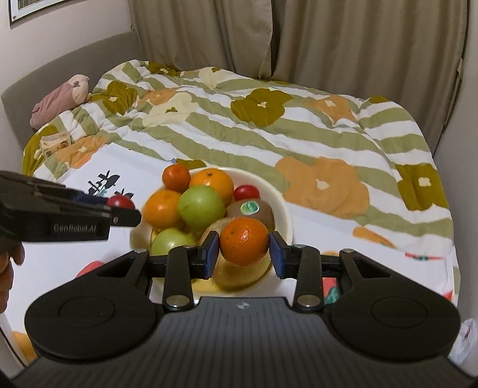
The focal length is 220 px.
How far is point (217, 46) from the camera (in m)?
1.144
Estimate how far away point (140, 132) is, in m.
0.837
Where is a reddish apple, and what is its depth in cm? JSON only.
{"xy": [246, 192], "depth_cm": 29.4}
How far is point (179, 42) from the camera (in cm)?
127.2
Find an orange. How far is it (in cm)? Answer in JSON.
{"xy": [244, 237], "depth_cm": 13.2}
